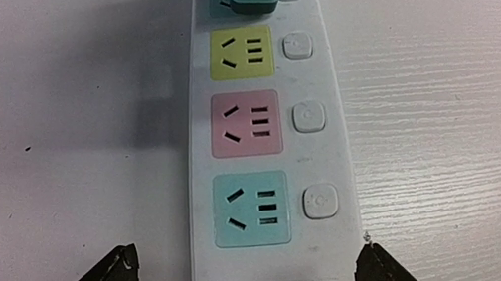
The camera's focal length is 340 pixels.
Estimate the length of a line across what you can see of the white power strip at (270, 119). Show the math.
Actual size ~ 7.6 cm
Endpoints: (190, 122), (343, 118)
Size in the image = sqrt((343 - 190)**2 + (122 - 118)**2) = 153 px
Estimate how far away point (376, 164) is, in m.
0.179
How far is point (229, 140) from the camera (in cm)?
16.1
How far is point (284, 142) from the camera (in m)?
0.159
